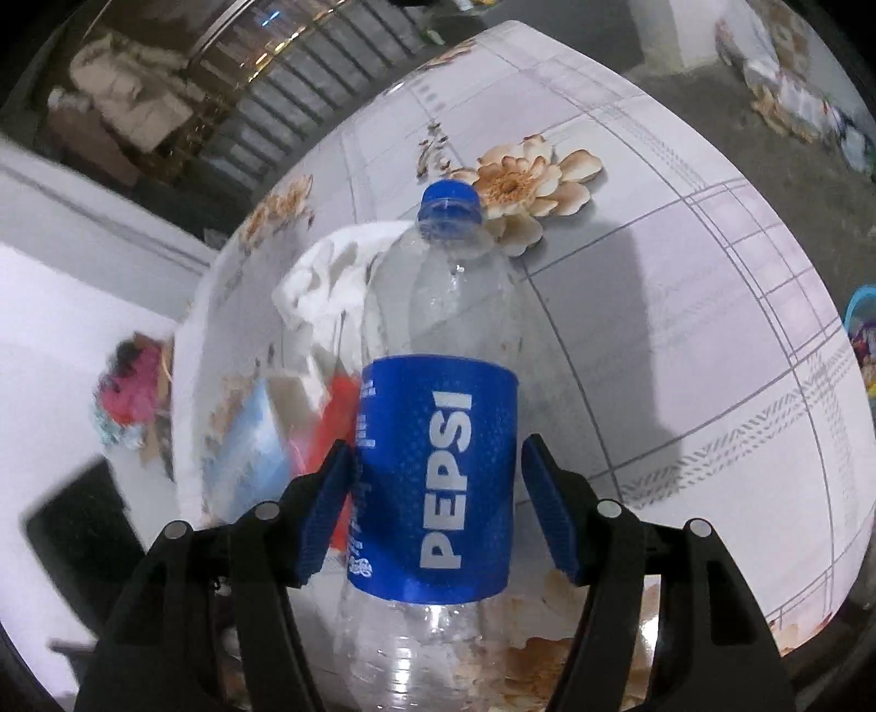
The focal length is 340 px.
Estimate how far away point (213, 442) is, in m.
0.319
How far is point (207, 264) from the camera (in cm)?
120.9
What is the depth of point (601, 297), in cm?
14.6
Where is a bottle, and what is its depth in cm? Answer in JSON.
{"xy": [418, 641], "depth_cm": 13.9}
